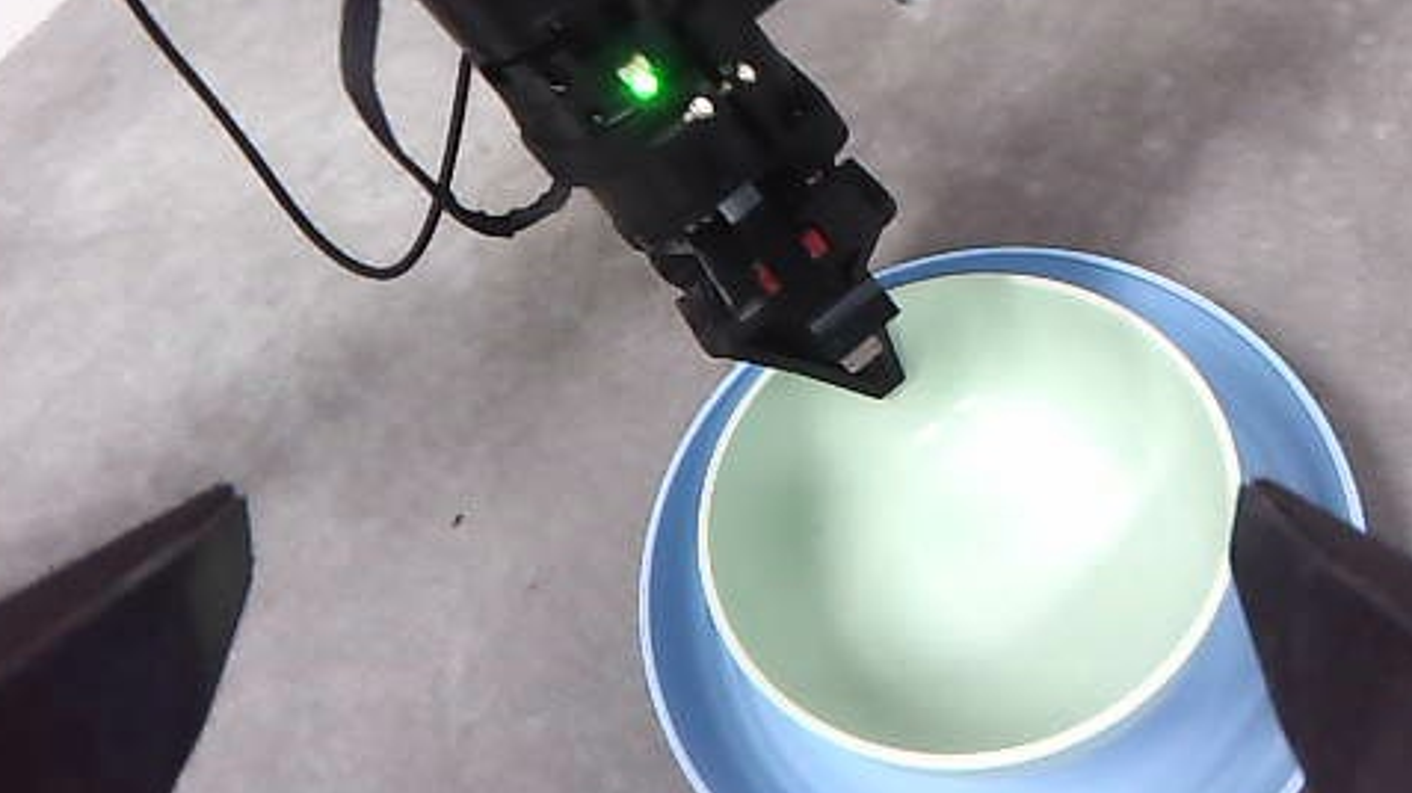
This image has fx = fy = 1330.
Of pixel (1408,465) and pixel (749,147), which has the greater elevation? pixel (749,147)
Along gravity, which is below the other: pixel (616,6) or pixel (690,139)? pixel (690,139)
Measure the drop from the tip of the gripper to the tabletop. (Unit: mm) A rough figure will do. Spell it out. two hundred sixty millimetres
